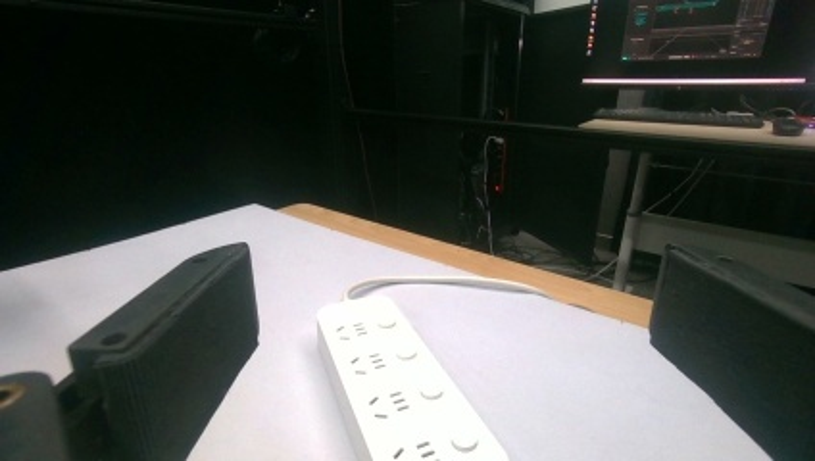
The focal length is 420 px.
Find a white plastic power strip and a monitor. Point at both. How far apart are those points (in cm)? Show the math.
White plastic power strip: pixel (414, 421), depth: about 24.4 cm
Monitor: pixel (664, 43), depth: about 130.9 cm
Offset in the image plane: about 107.1 cm
Depth offset = 130.9 - 24.4 = 106.5 cm
Straight-line distance = sqrt(offset in the image plane^2 + depth offset^2) = sqrt(107.1^2 + 106.5^2) = 151.0 cm
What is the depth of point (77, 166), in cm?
95.4
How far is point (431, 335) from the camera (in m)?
0.377
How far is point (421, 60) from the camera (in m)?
1.562
